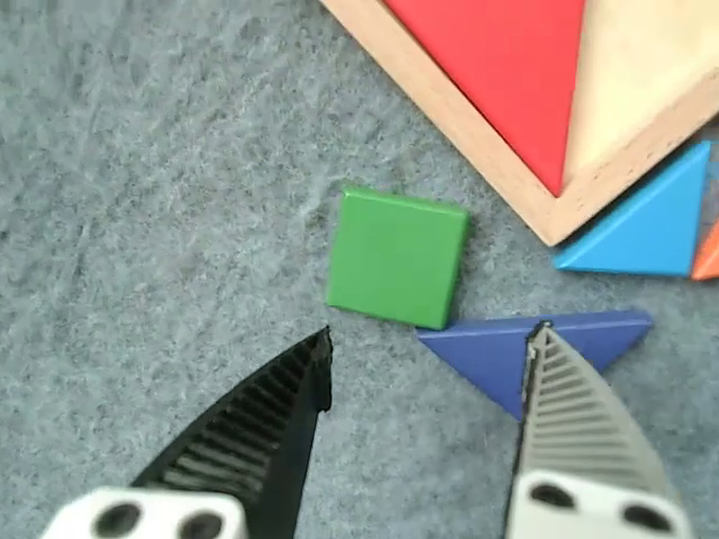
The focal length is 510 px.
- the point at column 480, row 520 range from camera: 175 millimetres
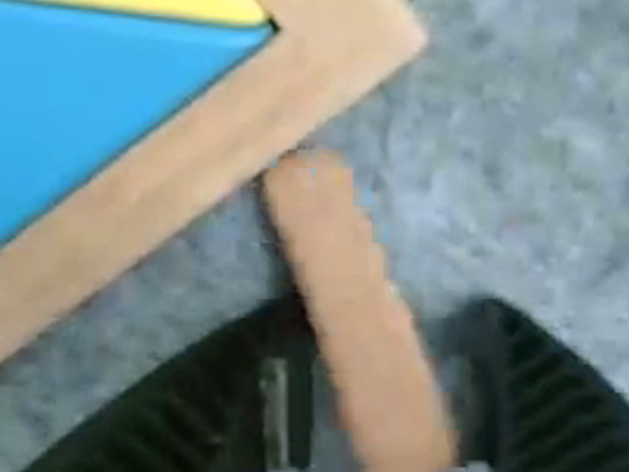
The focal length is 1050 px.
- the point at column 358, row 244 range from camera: 113 millimetres
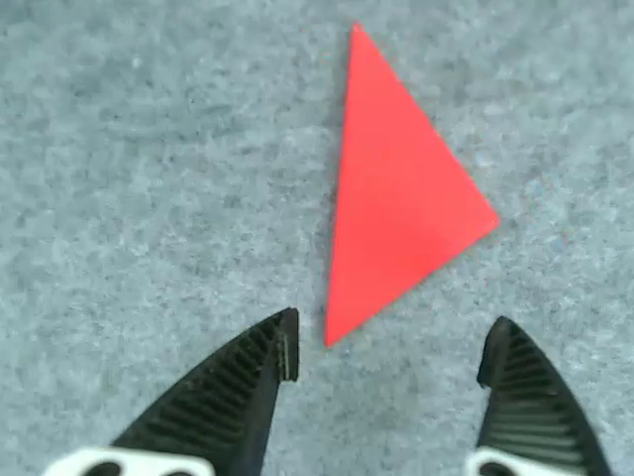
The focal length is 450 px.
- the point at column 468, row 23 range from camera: 120 millimetres
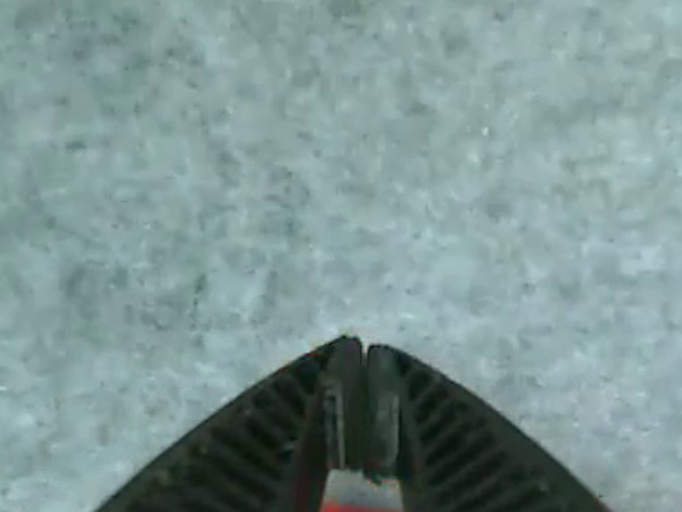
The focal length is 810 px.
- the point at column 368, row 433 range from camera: 117 millimetres
